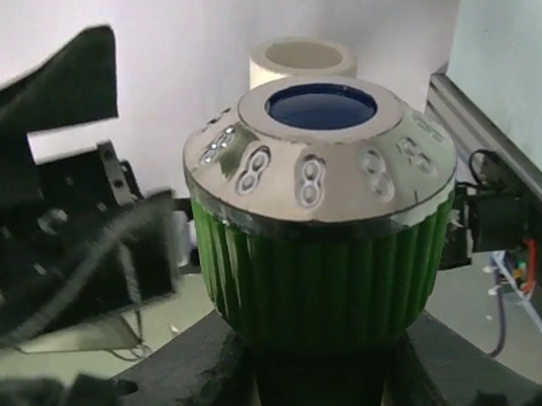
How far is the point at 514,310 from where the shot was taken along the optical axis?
0.639 metres

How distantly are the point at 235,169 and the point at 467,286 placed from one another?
2.451ft

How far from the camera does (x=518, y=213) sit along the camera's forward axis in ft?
1.904

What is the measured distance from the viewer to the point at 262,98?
0.277 feet

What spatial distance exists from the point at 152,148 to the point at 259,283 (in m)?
0.799

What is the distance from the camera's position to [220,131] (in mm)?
83

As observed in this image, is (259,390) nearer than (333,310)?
No

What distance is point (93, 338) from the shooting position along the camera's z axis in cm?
95.5

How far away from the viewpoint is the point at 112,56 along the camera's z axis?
0.985 ft

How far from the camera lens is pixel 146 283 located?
303 mm

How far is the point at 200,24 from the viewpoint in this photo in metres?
0.763

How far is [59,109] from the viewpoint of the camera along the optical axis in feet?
1.039

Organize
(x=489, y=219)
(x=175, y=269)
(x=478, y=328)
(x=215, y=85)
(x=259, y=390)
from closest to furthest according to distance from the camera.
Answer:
(x=259, y=390) < (x=175, y=269) < (x=489, y=219) < (x=478, y=328) < (x=215, y=85)

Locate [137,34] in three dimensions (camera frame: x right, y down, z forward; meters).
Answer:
(-0.170, -0.218, 0.761)

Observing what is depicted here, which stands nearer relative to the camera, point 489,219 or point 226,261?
point 226,261

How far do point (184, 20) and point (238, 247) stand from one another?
2.401 feet

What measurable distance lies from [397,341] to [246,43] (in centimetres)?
73.4

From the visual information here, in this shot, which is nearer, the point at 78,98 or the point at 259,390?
the point at 259,390

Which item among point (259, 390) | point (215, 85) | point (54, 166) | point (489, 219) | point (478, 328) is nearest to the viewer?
point (259, 390)

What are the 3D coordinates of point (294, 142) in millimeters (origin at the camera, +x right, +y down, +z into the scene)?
(3, -7, 72)

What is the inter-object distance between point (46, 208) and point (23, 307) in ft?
0.231

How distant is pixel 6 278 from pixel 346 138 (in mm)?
283

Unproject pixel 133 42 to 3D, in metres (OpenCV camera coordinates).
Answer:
(-0.177, -0.209, 0.766)
